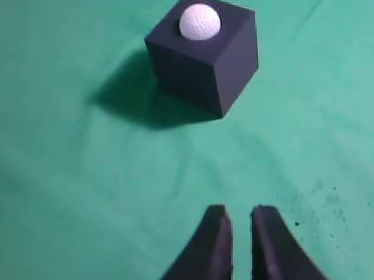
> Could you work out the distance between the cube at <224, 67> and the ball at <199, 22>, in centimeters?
4.7 cm
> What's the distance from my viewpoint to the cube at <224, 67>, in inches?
18.2 in
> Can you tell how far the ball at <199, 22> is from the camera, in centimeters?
45.9 cm
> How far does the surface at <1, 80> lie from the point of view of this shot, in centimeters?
60.0 cm
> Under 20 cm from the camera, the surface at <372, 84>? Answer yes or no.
No
